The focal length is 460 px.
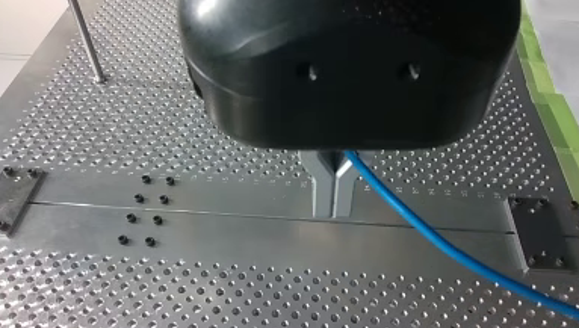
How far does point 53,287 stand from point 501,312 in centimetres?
46.2

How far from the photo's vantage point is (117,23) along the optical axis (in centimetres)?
82.5

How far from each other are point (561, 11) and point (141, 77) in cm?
77.8

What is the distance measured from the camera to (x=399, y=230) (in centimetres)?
53.0

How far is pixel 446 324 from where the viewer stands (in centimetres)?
45.3

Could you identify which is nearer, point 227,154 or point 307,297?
point 307,297

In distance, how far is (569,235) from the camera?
52.7 cm

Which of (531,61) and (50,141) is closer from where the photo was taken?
(50,141)

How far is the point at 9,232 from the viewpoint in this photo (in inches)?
20.61

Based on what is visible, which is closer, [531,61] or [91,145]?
[91,145]

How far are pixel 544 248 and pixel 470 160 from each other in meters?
0.146

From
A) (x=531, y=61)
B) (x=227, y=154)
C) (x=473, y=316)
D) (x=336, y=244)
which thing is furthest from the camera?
(x=531, y=61)

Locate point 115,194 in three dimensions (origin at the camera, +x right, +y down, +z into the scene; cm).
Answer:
(-21.2, 3.7, 56.4)

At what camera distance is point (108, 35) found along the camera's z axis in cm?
80.0

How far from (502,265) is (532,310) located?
5.5 cm

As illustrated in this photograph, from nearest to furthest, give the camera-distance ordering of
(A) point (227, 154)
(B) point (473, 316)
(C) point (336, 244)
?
(B) point (473, 316), (C) point (336, 244), (A) point (227, 154)

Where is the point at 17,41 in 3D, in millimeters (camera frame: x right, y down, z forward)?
(-1058, -475, 1835)

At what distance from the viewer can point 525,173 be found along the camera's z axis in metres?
0.592

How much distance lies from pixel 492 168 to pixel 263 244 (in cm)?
31.6

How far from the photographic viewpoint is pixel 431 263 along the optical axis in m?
0.500

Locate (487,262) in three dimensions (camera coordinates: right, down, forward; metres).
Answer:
(0.219, 0.109, 0.502)

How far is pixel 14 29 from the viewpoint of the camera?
5.890ft

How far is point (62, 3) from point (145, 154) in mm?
1372
